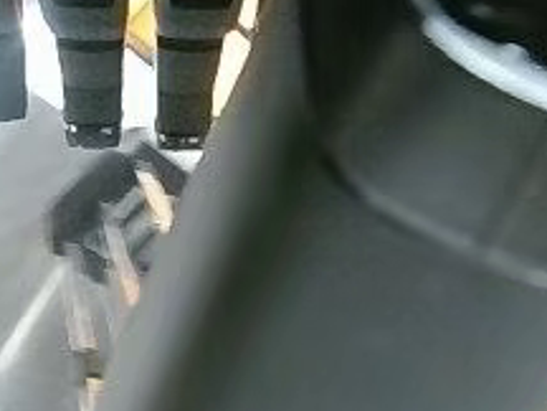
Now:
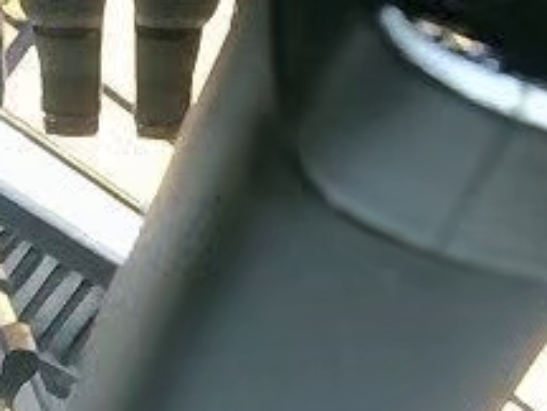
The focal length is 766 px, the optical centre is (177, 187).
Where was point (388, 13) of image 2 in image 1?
moved
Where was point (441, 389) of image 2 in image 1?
on the gripper
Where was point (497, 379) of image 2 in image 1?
on the gripper
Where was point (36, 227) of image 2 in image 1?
hidden
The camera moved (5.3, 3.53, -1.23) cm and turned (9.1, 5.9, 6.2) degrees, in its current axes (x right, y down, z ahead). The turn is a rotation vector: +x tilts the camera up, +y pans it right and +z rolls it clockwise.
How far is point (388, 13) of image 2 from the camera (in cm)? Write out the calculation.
In image 1: it moved, so can't triangulate
Depth by eye ~ 5.2 cm
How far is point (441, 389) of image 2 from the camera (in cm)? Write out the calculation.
In image 1: it moves with the camera, so can't triangulate
Depth by eye ~ 6.2 cm
